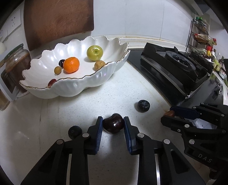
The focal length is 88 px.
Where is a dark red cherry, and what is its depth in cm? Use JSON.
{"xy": [113, 126], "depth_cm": 10.7}
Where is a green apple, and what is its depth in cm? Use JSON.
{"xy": [95, 53], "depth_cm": 21.6}
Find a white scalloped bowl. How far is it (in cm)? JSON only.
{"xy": [80, 87], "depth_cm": 11.8}
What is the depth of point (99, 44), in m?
0.265
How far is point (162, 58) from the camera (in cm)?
19.0
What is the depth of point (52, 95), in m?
0.115
